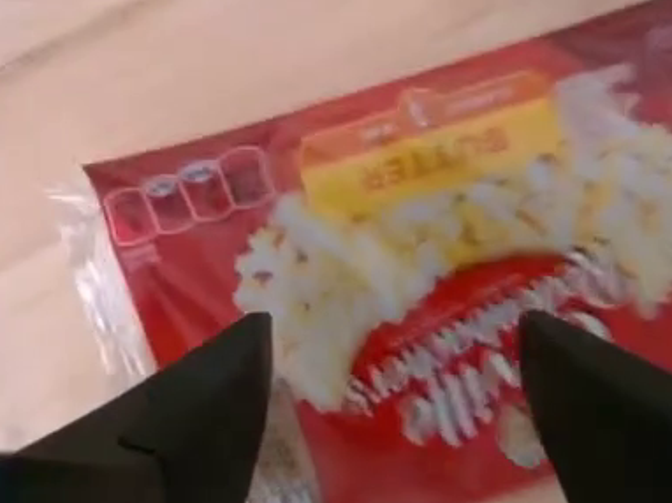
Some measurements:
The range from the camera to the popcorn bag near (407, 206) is 5 inches.
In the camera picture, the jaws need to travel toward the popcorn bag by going up.
